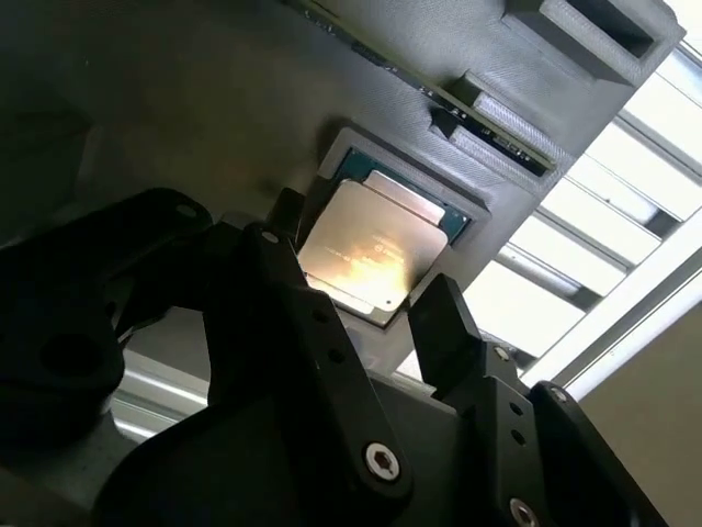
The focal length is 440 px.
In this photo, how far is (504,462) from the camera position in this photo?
0.241ft

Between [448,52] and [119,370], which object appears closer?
[119,370]

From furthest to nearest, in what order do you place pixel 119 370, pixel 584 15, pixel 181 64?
pixel 181 64
pixel 584 15
pixel 119 370

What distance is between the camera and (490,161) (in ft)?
0.398

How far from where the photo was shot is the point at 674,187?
0.158 metres

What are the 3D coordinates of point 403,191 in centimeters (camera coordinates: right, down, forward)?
(1.7, -2.3, 13.9)

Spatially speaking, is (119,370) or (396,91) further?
(396,91)

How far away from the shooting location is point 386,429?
2.65 inches

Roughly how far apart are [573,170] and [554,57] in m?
0.043

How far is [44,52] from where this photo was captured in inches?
5.09

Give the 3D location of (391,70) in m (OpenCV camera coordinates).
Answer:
(0.012, -0.056, 0.127)

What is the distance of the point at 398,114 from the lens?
138 mm

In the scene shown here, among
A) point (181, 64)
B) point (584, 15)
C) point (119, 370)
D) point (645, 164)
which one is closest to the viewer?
point (119, 370)

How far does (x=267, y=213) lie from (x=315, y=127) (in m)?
0.035

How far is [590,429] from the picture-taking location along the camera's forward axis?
0.328 ft

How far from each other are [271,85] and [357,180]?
0.040 m

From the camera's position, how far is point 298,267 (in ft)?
0.338

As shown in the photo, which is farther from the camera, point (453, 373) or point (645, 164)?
point (645, 164)

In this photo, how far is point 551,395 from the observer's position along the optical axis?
105 mm

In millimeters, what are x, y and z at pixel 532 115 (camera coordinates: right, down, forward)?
(58, -46, 136)

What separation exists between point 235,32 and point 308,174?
4.8 centimetres

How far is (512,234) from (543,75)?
2.14 inches

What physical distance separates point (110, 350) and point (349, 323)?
0.111m
